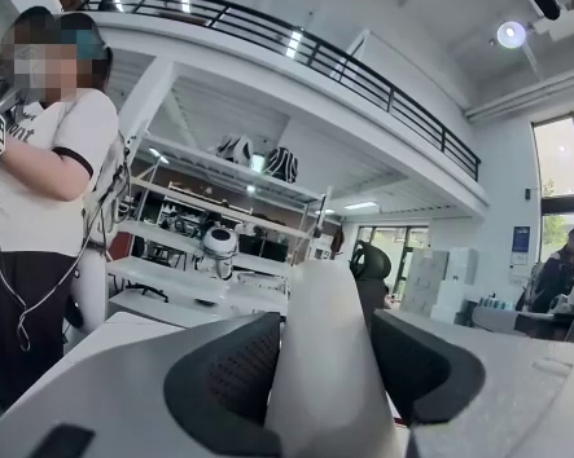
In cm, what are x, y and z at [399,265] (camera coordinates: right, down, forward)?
(271.9, 96.0, 426.4)

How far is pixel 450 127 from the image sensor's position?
2602 mm

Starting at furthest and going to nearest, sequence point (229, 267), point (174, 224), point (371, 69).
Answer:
point (174, 224), point (371, 69), point (229, 267)

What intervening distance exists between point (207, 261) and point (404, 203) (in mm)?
4080

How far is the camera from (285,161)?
1.86 metres

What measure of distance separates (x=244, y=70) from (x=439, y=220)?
172.26 inches

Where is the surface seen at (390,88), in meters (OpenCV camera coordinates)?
(1.428, -2.052, 2.153)

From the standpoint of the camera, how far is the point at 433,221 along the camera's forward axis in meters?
3.54

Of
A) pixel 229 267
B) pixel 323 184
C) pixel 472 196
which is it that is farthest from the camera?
pixel 323 184

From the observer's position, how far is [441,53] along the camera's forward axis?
2343 mm

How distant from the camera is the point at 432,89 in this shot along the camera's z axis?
2.51 meters

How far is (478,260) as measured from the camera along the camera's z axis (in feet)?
7.96

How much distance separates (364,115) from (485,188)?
3012 mm

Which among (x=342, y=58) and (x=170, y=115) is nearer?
(x=342, y=58)

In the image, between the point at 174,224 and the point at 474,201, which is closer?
the point at 474,201

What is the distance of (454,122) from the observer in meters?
2.63

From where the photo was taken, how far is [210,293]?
1.90 meters

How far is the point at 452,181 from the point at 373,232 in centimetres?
315.9

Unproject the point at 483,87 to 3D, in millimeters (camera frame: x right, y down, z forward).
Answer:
(4428, -3317, 2420)

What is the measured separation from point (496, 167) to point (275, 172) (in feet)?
13.49

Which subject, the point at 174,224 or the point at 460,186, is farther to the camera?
the point at 174,224

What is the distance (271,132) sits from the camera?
286.1 centimetres

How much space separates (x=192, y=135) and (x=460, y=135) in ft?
18.27
